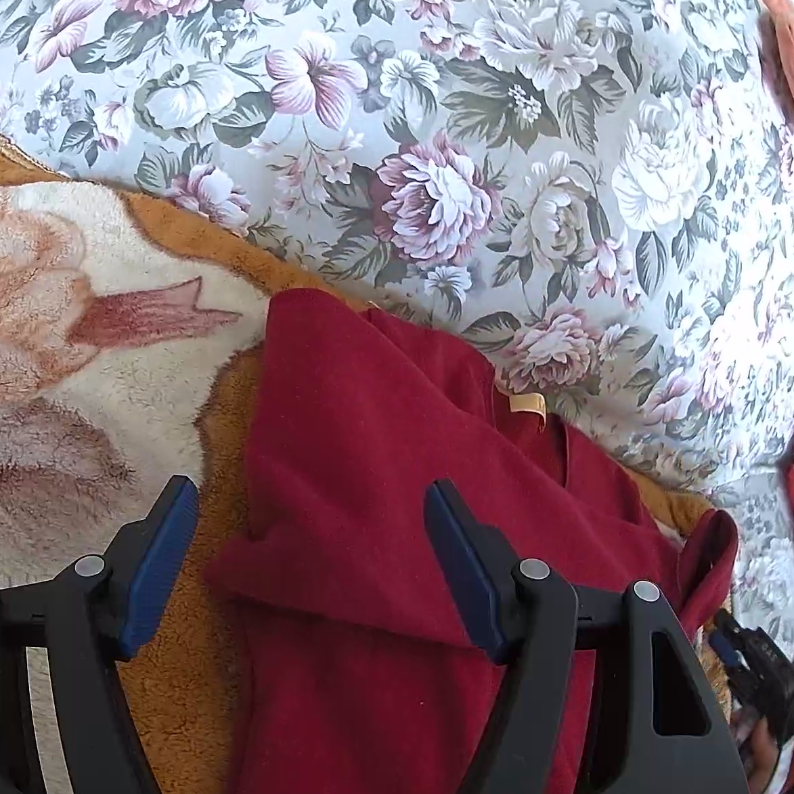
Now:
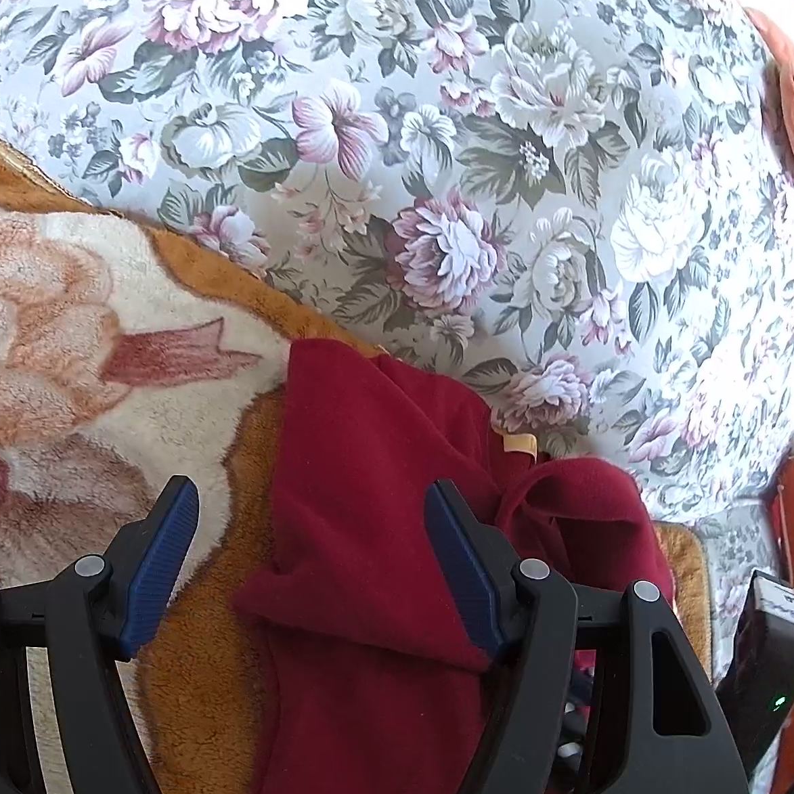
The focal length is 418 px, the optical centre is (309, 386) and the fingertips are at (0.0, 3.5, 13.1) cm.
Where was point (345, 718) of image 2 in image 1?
[330, 706]
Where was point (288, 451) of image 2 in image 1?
[266, 410]
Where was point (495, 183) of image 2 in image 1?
[484, 126]
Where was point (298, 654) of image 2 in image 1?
[276, 630]
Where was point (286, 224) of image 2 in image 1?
[265, 179]
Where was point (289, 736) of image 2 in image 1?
[265, 727]
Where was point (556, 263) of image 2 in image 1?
[555, 209]
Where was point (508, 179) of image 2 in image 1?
[497, 121]
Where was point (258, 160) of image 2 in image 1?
[232, 116]
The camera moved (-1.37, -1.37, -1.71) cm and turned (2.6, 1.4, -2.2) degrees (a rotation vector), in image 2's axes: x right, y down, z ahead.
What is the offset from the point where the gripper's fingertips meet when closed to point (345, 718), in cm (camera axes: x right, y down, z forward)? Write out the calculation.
Match in image 1: (330, 706)
Lens distortion: too large to triangulate
Estimated depth ≈ 12.5 cm
Right of the camera ≈ 1.4 cm
Down from the camera ≈ 13.0 cm
From the fingertips = (right, down, depth) − fingertips = (1.4, 13.0, 12.5) − (0.0, 3.5, 13.1) = (1.4, 9.5, -0.6) cm
Is that point where the fingertips would close? no
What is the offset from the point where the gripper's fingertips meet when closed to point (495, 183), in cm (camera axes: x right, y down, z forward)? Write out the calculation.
Match in image 1: (484, 126)
Lens distortion: too large to triangulate
Estimated depth ≈ 24.1 cm
Right of the camera ≈ 12.7 cm
Down from the camera ≈ -13.9 cm
From the fingertips = (right, down, depth) − fingertips = (12.7, -13.9, 24.1) − (0.0, 3.5, 13.1) = (12.7, -17.4, 11.0) cm
Is that point where the fingertips would close? no
